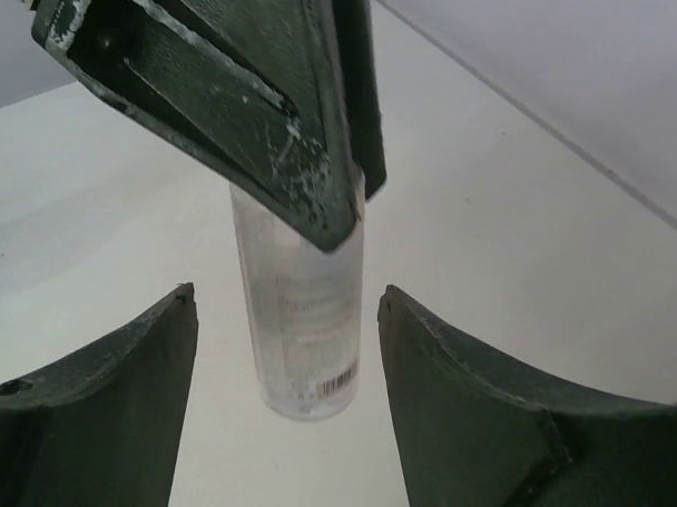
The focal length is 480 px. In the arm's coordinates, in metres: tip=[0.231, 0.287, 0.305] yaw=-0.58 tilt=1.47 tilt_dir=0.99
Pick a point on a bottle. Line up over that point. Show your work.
Bottle: pixel (301, 279)
Going straight down, the gripper lands at: (288, 294)
Offset right in the picture: about 0.004 m
Offset up in the picture: about 0.000 m
Picture right, in the arm's axes = (cos(yaw), sin(yaw)) = (cos(-0.58), sin(-0.58)) = (0.836, -0.548)
Picture up, in the arm's axes = (-sin(yaw), cos(yaw)) = (0.548, 0.836)
Move = offset right * picture right + offset up * picture up = 0.004 * (0.836, -0.548) + 0.000 * (0.548, 0.836) = (0.003, -0.002) m
Target = tip + move = (0.231, 0.287) + (0.003, -0.002) = (0.234, 0.285) m
Length of the move = sqrt(0.003^2 + (-0.002)^2) = 0.004 m
Already lined up (within 0.02 m)? 0.004 < 0.02, so yes
